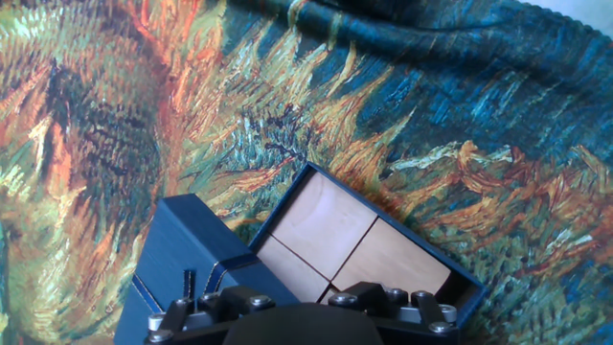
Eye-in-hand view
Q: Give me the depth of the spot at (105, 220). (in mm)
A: About 415 mm.
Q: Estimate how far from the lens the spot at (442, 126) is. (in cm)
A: About 36.2 cm.
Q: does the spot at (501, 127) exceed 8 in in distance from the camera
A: Yes.
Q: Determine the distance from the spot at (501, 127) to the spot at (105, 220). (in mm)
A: About 365 mm.
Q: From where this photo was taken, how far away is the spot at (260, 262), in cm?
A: About 30.1 cm.
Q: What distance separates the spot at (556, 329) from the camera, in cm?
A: About 33.4 cm.
